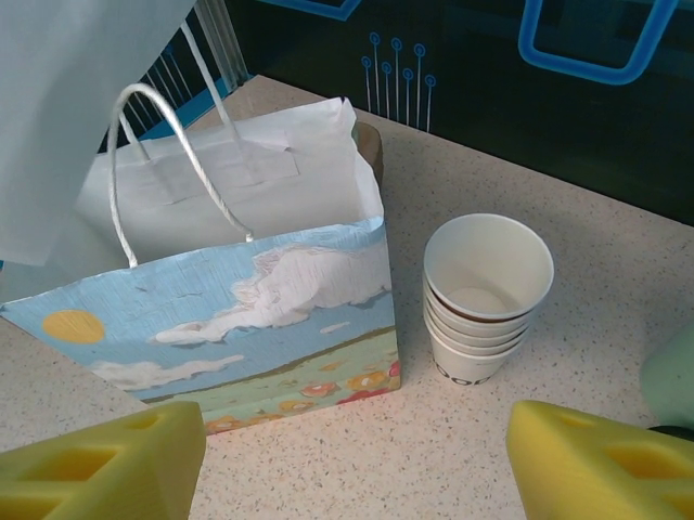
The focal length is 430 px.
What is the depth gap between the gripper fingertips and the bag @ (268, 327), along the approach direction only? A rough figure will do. roughly 15 cm
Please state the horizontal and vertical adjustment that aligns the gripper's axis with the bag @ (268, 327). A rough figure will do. 5 cm left, 8 cm down
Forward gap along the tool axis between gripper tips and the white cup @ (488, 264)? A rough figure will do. roughly 25 cm
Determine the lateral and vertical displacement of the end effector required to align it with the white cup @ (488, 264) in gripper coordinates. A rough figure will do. 11 cm right, 8 cm down
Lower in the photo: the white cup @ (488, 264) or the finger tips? the finger tips
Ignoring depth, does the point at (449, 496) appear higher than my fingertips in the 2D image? no
